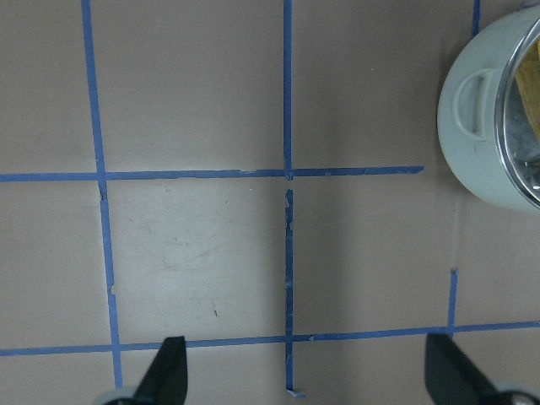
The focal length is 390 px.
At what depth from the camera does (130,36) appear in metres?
0.469

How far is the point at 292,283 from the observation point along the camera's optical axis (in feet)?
1.777

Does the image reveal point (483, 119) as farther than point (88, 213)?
No

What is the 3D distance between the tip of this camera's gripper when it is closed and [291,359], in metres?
0.435

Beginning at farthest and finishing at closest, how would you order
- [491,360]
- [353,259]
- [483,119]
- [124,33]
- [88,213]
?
[491,360] > [353,259] > [88,213] > [124,33] > [483,119]

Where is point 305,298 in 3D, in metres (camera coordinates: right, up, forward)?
(0.047, -0.132, 0.547)

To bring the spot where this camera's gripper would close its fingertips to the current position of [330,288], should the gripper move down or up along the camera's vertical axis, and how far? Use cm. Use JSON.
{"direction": "down", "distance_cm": 6.1}

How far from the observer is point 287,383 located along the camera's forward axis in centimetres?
56.8

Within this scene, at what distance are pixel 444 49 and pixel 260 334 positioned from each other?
0.453 meters

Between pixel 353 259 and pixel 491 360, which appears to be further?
pixel 491 360

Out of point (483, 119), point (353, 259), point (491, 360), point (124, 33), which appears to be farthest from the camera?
point (491, 360)

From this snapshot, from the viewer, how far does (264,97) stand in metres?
0.494

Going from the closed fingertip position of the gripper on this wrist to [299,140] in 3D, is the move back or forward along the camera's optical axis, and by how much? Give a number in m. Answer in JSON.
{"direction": "forward", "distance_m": 0.347}

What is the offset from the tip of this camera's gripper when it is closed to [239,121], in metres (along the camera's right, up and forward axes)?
(-0.054, 0.162, 0.337)

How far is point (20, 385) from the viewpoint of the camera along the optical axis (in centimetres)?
53.5

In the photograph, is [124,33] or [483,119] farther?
[124,33]

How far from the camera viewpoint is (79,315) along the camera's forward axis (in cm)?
52.5

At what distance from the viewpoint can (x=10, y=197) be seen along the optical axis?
19.31 inches

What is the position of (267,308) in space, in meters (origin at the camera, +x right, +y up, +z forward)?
(-0.006, -0.145, 0.545)

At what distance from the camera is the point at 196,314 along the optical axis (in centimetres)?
53.8

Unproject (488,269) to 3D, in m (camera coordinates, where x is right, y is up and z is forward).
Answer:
(0.310, -0.094, 0.562)

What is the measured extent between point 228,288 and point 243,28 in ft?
1.105

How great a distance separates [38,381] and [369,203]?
1.691 feet

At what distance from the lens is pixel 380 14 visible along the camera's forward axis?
1.600 ft

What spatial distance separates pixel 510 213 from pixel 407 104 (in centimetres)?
21.9

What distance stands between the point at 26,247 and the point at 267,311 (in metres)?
0.327

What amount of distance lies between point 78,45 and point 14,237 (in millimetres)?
254
